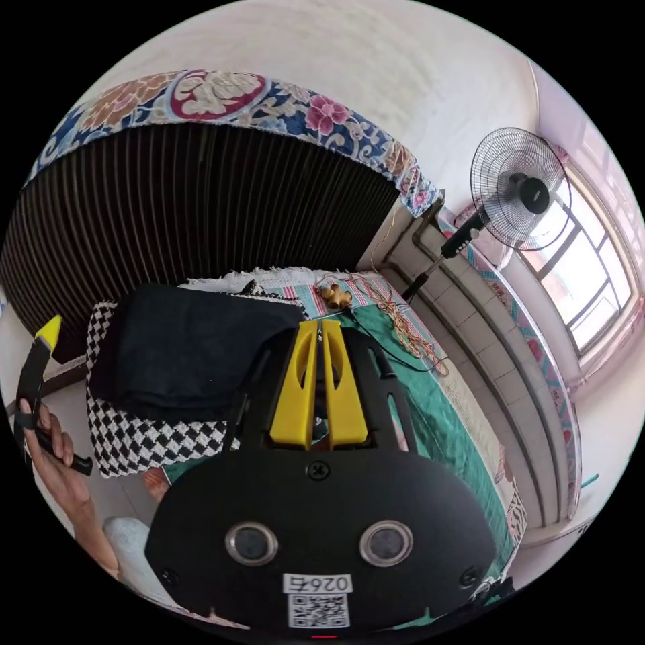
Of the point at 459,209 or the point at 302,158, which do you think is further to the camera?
the point at 459,209

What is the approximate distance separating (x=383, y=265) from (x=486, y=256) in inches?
25.02

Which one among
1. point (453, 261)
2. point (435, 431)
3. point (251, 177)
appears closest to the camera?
point (251, 177)

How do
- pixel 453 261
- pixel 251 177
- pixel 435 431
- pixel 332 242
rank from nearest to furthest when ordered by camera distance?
pixel 251 177 < pixel 435 431 < pixel 332 242 < pixel 453 261

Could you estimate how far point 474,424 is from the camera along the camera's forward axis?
55.7 centimetres

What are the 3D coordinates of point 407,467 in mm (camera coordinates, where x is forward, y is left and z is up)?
(44, -24, -41)

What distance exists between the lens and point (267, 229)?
17.81 inches

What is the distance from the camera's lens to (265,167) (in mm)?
310

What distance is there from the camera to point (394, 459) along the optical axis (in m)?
0.046

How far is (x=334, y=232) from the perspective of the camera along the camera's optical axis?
1.936 feet

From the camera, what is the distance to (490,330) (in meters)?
0.814

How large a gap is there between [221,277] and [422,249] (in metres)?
1.054

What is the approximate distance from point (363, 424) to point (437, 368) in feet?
2.372

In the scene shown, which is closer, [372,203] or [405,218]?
[372,203]

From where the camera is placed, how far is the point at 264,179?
0.332 metres

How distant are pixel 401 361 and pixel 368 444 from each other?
1.854 ft

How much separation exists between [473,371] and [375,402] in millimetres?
1234

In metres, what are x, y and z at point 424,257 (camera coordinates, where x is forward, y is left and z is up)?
(0.993, -0.589, 0.424)

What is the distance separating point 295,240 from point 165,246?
35.7cm

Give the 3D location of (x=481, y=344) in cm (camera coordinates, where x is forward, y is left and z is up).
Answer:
(86.3, -89.2, -8.6)

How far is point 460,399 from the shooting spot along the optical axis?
0.606 metres

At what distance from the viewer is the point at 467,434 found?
0.504 metres

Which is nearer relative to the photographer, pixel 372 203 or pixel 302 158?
pixel 302 158
